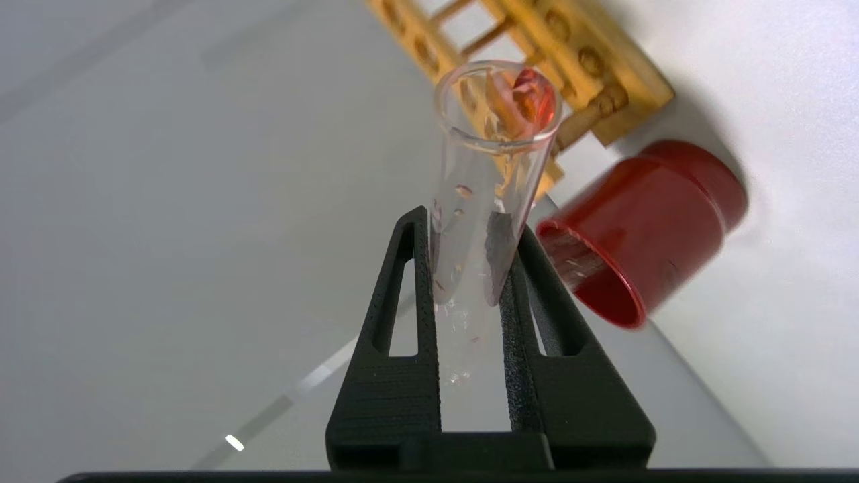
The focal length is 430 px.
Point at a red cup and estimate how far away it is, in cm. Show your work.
Location: (639, 230)
Edges: (599, 178), (692, 273)
Size in pixels = sqrt((692 - 599)^2 + (273 - 178)^2) = 133 px
True size: about 7.1 cm
Distance = focal length * true size / size in pixels = 430 * 7.1 / 133 = 23.0 cm
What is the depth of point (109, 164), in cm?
42.7
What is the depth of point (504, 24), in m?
0.273
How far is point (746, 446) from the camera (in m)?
0.430
